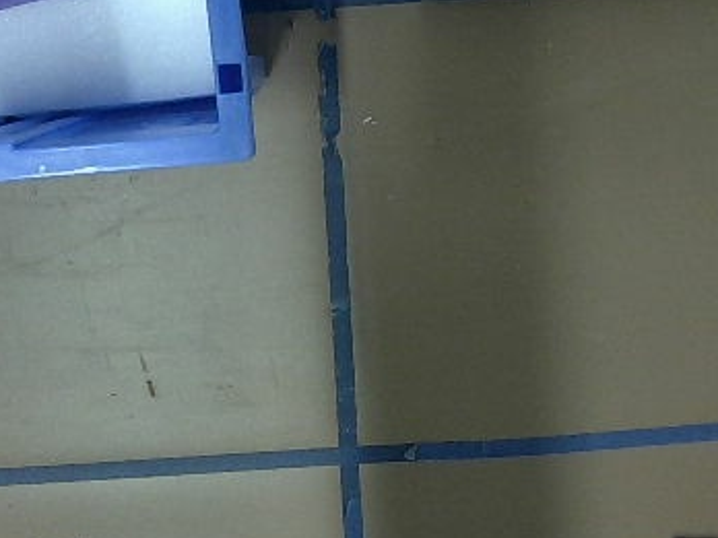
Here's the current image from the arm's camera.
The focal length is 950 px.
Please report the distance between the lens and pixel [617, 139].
About 479 mm from the camera.

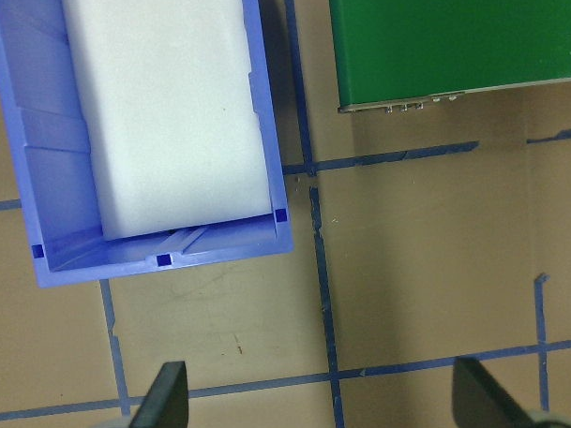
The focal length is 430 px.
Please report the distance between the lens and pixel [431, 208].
About 471 mm from the camera.

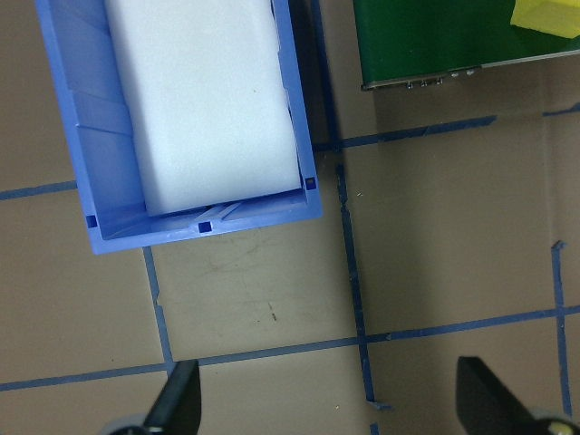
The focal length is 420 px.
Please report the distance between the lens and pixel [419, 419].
About 522 mm from the camera.

